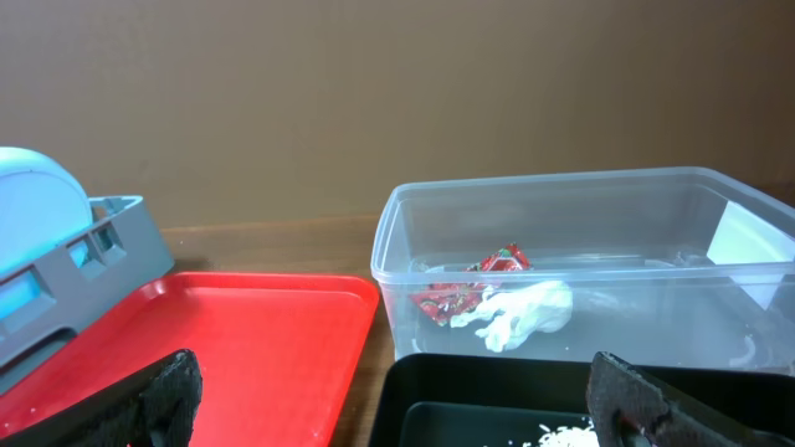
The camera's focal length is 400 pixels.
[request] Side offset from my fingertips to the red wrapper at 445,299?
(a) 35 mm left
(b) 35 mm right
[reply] b
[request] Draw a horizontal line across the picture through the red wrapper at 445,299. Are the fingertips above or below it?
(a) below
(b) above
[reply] a
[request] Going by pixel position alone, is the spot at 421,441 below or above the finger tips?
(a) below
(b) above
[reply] a
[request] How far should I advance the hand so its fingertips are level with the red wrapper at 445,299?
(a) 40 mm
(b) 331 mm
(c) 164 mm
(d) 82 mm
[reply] c
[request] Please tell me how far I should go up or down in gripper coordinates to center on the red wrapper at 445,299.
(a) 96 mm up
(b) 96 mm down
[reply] b
